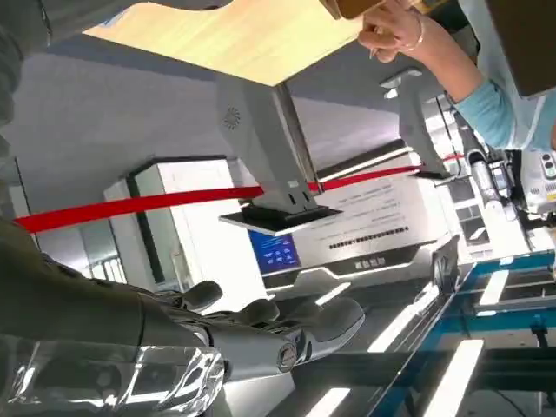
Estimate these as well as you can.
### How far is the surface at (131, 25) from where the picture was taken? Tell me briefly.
Around 0.43m.

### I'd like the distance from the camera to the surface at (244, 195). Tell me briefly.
The camera is 1.59m from the surface at (244, 195).

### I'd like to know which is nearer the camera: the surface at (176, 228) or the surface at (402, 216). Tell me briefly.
The surface at (176, 228) is closest.

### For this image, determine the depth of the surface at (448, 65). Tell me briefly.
It's about 0.74m away.

